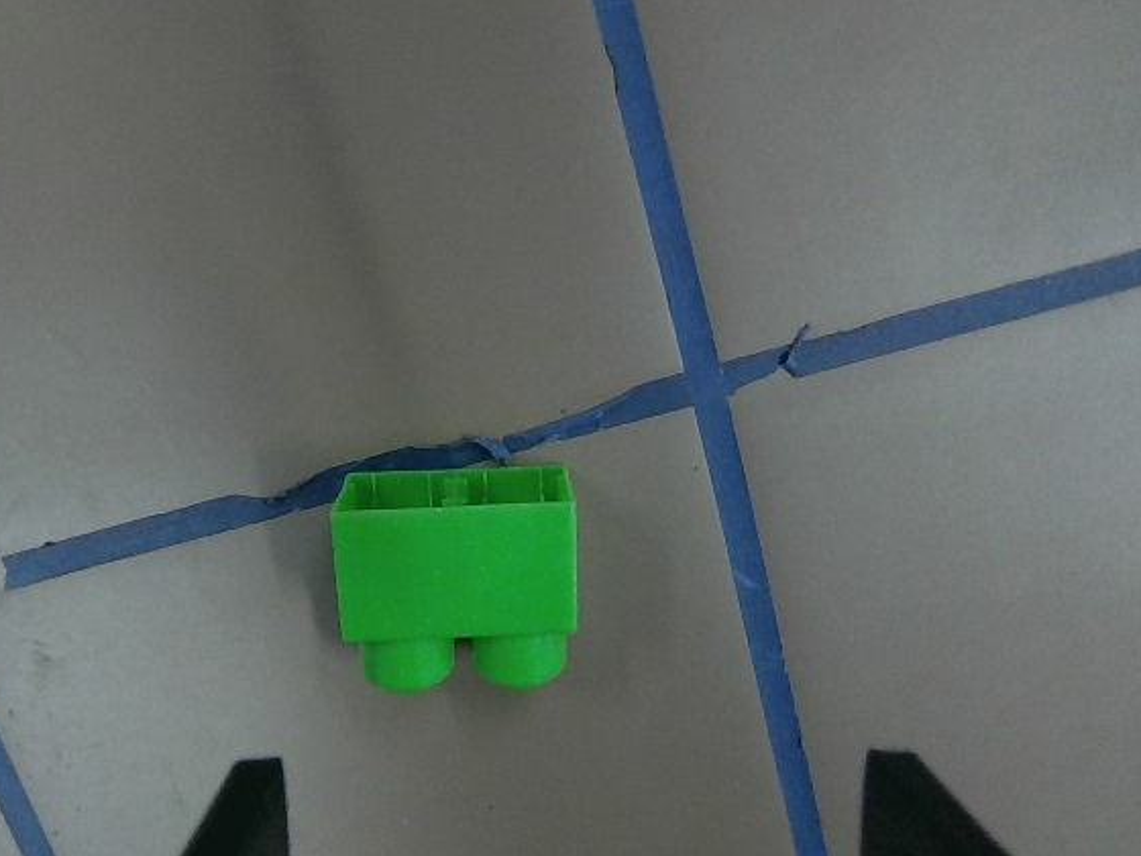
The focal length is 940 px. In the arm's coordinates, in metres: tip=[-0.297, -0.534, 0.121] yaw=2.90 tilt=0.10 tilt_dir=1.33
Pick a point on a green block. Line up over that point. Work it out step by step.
Green block: at (453, 579)
Spot straight below the gripper: (547, 597)
Offset right in the image ≈ -0.025 m
Offset up in the image ≈ 0.005 m
Image right, in the arm's axes = (cos(yaw), sin(yaw)) = (cos(2.90), sin(2.90)) = (-0.971, 0.239)
Image up, in the arm's axes = (-sin(yaw), cos(yaw)) = (-0.239, -0.971)
Move = offset right × image right + offset up × image up = -0.025 × (-0.971, 0.239) + 0.005 × (-0.239, -0.971) = (0.023, -0.011) m
New position = tip + move = (-0.297, -0.534) + (0.023, -0.011) = (-0.274, -0.545) m
Length of the move = √(0.023² + (-0.011)²) = 0.025 m
Lined up to begin with (within 0.02 m)? 0.025 ≥ 0.02, so no
